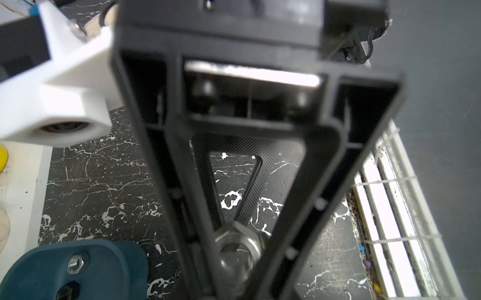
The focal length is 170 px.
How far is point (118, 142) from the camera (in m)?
0.315
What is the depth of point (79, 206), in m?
0.285
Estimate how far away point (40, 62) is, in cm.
7.3
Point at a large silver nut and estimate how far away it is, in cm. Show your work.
Position in the image: (79, 260)
Opposite edges: (67, 266), (88, 261)
Size in the image = sqrt((88 - 67)^2 + (266 - 261)^2) = 22 px
Physical size: about 3.2 cm
Distance from the camera = focal length * physical size / size in the image = 170 * 3.2 / 22 = 24.7 cm
